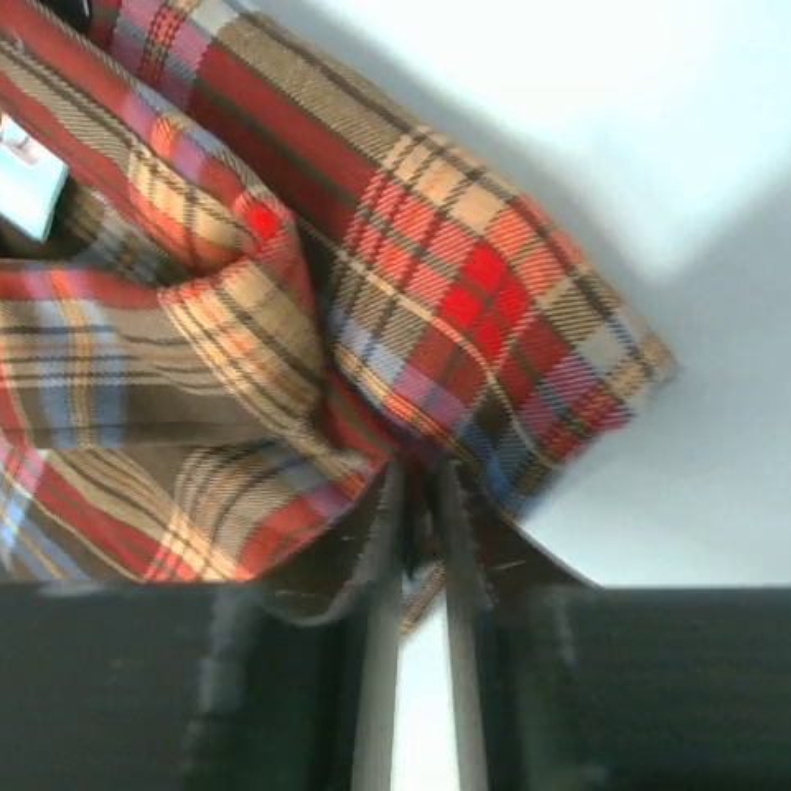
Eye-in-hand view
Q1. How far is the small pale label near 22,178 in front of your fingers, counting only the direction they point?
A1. Around 7.3 centimeters

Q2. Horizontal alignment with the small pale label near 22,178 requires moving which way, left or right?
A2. Left

